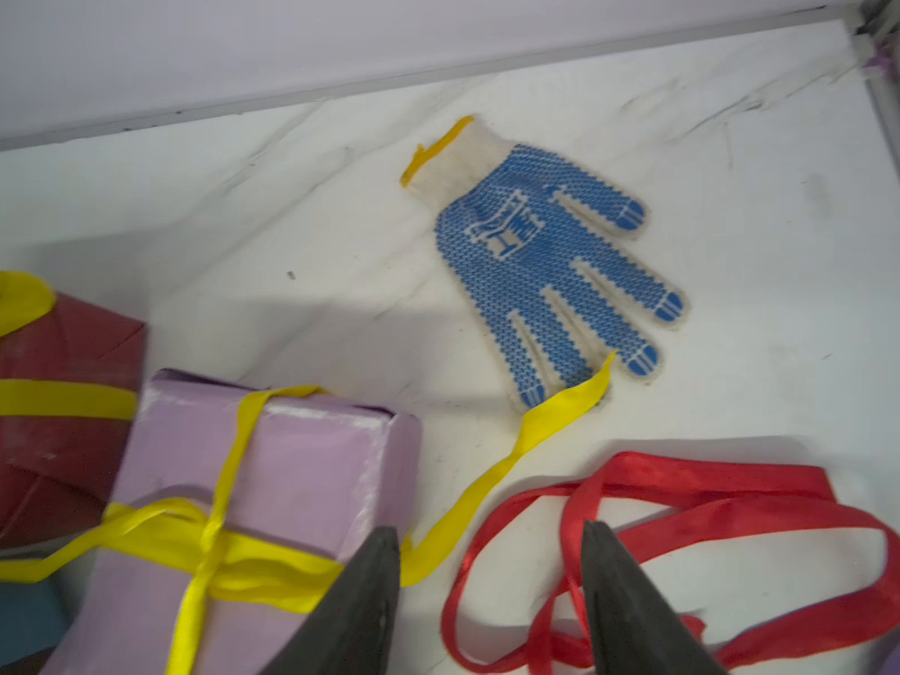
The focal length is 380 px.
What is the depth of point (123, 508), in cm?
18.2
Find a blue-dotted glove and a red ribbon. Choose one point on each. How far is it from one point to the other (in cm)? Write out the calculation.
Blue-dotted glove: at (543, 258), depth ≈ 26.8 cm
Red ribbon: at (711, 515), depth ≈ 21.6 cm
Offset in the image plane ≈ 17.1 cm
Depth offset = 26.8 − 21.6 = 5.2 cm
Distance = √(offset in the image plane² + depth offset²) = √(17.1² + 5.2²) = 17.9 cm
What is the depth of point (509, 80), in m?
0.31
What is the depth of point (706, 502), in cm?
22.2
